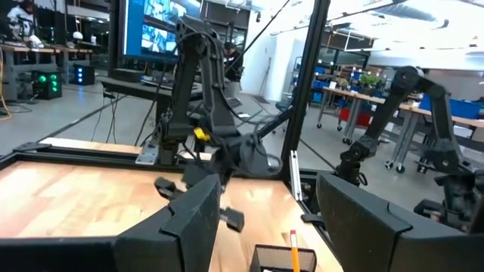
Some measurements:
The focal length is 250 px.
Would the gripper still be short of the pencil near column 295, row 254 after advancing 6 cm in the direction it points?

Yes.

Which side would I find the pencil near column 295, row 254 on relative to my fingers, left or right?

Right.

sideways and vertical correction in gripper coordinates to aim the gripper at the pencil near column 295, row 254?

Right: 5.1 cm / down: 17.7 cm.

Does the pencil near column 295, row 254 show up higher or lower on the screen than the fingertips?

Lower.

